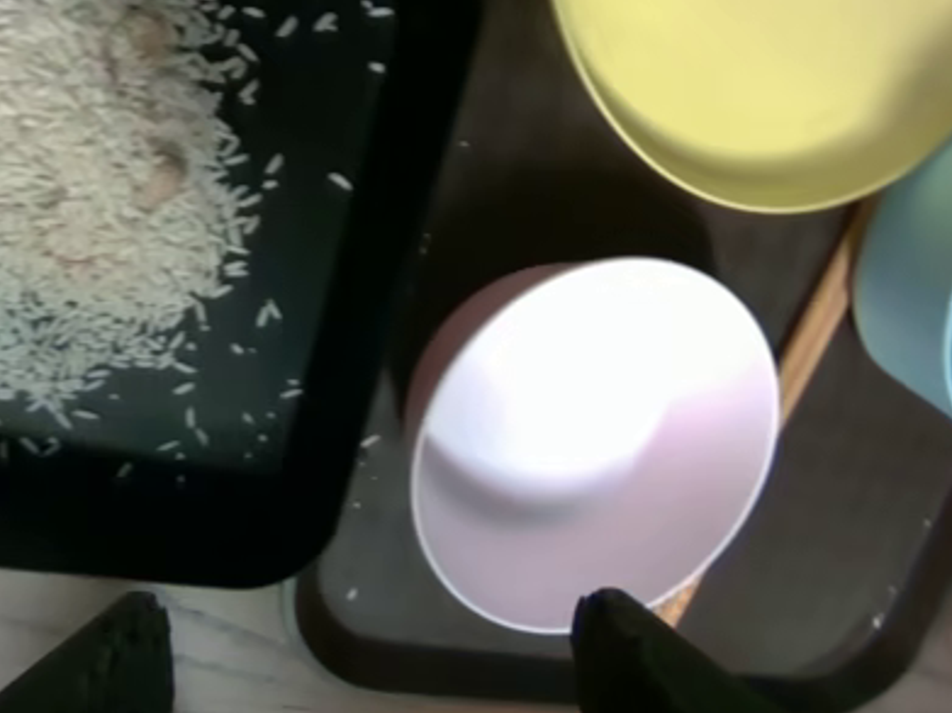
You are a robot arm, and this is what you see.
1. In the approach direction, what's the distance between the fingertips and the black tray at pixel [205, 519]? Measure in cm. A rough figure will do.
Around 13 cm
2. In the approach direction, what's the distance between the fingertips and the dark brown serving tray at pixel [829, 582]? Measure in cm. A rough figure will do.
Around 19 cm
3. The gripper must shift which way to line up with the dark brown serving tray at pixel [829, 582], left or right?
Right
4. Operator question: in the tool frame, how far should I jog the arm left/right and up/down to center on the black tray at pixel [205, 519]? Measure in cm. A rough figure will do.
5 cm left and 8 cm down
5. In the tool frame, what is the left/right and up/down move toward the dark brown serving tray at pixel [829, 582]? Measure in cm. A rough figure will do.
20 cm right and 17 cm down
